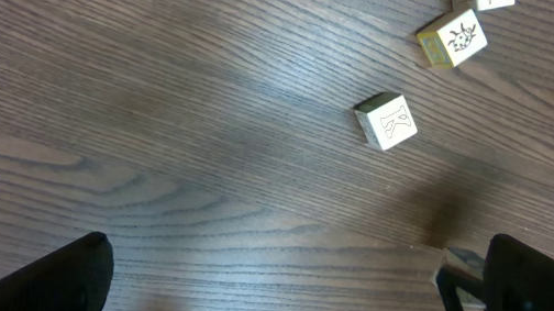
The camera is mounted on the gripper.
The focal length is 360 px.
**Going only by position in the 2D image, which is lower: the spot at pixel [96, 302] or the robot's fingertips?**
The spot at pixel [96, 302] is lower in the 2D image.

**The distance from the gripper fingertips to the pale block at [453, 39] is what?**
21.2 centimeters away.

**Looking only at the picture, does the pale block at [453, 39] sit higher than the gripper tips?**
Yes.

